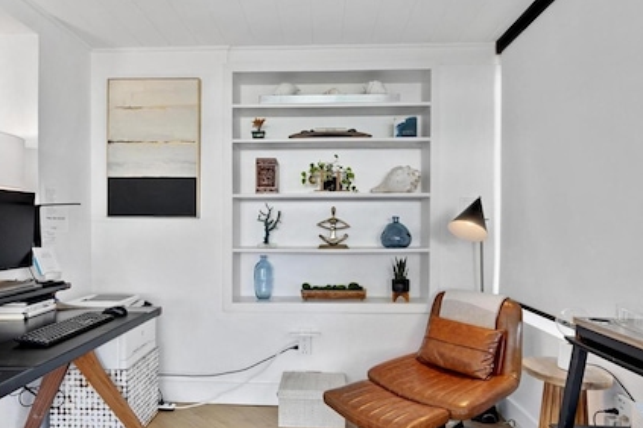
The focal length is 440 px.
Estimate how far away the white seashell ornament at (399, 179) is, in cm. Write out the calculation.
Endpoints: (372, 188), (419, 188)
Physical size ≈ 32.4 cm
Size in pixels = 419 - 372 = 47 px
Distance = focal length × physical size / size in pixels = 440 × 32.4 / 47 = 303.3 cm
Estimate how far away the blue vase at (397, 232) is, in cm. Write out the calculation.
Endpoints: (395, 215), (395, 248)
Physical size ≈ 22.8 cm
Size in pixels = 248 - 215 = 33 px
Distance = focal length × physical size / size in pixels = 440 × 22.8 / 33 = 304.0 cm
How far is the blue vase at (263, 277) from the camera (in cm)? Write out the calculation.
Endpoints: (263, 254), (263, 300)
Physical size ≈ 32.5 cm
Size in pixels = 300 - 254 = 46 px
Distance = focal length × physical size / size in pixels = 440 × 32.5 / 46 = 310.9 cm
